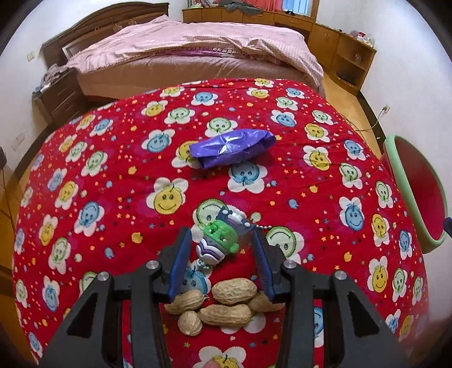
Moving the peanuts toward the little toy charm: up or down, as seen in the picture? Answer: up
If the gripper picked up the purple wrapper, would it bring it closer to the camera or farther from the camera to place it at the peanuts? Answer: closer
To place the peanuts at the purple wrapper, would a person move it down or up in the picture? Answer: up
